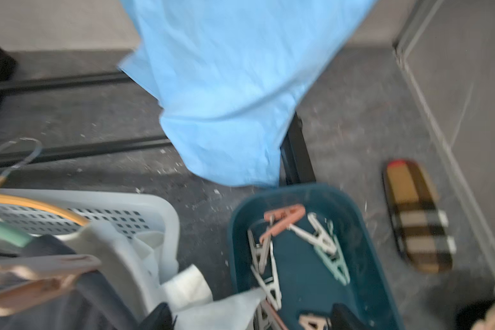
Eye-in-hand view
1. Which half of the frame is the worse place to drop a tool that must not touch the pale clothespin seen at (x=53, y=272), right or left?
Left.
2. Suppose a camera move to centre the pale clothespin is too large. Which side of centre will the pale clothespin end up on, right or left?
Right.
